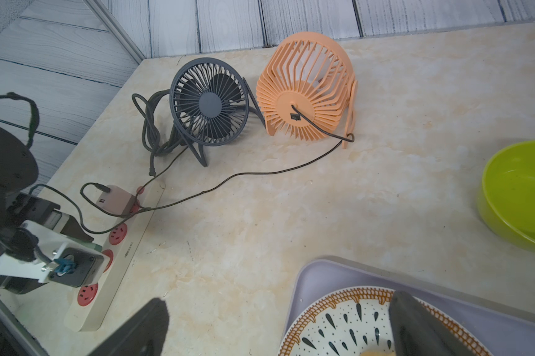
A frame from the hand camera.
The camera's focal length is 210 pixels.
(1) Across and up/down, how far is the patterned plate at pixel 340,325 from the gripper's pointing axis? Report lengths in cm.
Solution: right 7.3 and down 13.4
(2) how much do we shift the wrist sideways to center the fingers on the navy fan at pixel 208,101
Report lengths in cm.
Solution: left 10.3
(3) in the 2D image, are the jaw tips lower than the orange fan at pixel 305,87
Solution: yes
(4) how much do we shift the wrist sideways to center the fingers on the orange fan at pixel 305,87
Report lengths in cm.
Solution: right 4.9
